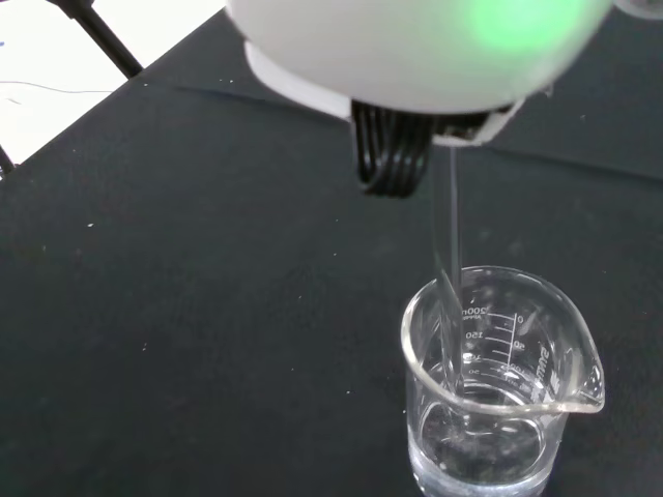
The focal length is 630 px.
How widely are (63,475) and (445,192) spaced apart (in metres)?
0.286

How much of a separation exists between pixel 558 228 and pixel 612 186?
0.056 m

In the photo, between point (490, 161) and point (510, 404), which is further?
point (490, 161)

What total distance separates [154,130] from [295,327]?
24.9cm

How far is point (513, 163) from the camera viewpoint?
45.2 cm

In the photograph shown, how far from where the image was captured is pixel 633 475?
28.8cm

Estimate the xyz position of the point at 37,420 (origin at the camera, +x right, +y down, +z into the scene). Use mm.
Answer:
(-157, 91, 339)

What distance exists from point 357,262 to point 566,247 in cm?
12.8

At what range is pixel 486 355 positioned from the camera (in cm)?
28.3

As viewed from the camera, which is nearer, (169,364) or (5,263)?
(169,364)

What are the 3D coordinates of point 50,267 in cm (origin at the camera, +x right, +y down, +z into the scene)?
(-18.8, 1.2, 42.1)

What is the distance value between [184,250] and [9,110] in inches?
70.63

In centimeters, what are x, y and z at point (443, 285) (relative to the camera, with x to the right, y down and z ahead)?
(4.4, 1.5, 25.6)

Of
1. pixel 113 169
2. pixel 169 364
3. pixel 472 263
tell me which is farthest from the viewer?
pixel 113 169

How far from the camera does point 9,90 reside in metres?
2.008

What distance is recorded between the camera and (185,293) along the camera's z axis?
1.290 feet

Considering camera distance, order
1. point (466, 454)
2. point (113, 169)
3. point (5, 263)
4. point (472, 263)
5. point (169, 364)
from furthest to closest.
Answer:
point (113, 169), point (5, 263), point (472, 263), point (169, 364), point (466, 454)

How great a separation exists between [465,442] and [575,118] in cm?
32.7

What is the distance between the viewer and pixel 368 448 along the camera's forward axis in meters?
0.309

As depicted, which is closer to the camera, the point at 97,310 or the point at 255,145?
the point at 97,310

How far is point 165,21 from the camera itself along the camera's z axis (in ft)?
7.579

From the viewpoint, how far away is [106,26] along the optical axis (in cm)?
58.8

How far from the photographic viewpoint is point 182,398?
1.116 ft
